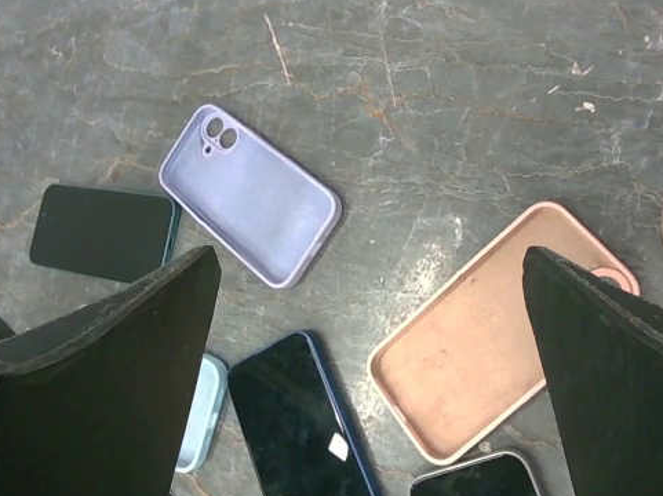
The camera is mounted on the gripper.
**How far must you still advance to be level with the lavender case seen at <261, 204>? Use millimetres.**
161 millimetres.

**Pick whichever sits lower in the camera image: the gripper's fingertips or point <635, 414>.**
Point <635, 414>.

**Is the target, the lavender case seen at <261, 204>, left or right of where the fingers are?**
Left.

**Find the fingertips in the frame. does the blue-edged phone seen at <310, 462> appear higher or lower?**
Lower.

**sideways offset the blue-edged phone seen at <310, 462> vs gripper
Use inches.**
Left by 1.5 inches.

